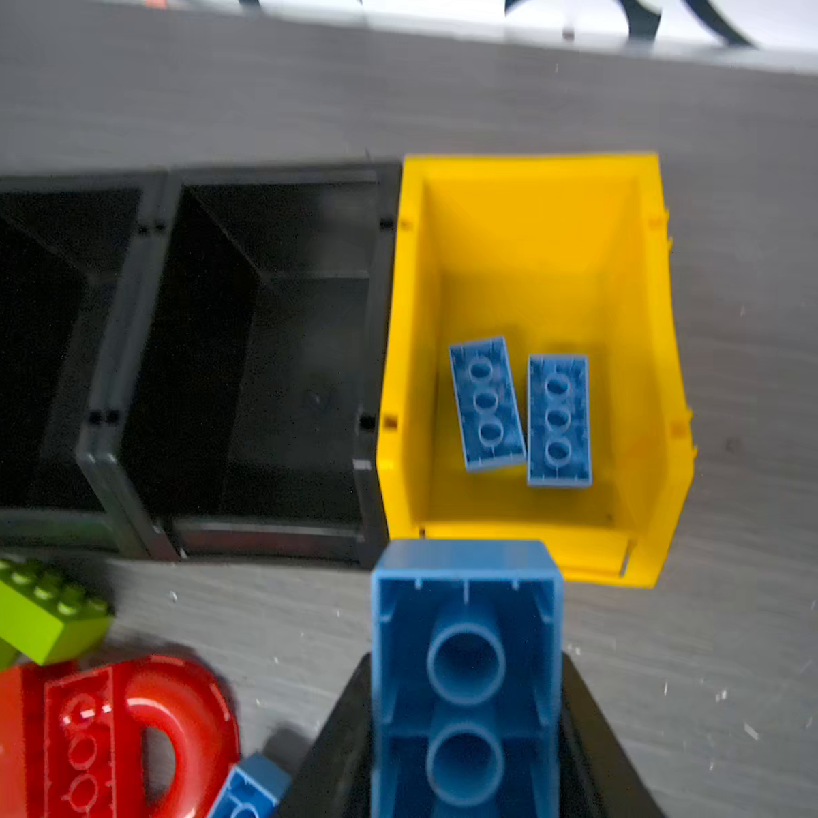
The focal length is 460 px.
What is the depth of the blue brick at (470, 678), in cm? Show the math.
True size ≈ 3.1 cm
Edge pixels: (370, 677), (561, 679)
Apparent size = √((561 - 370)² + (679 - 677)²) = 191 px
Distance = focal length × true size / apparent size = 460 × 3.1 / 191 = 7.5 cm
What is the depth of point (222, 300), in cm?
25.8
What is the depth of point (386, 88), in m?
0.34
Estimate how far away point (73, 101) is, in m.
0.36
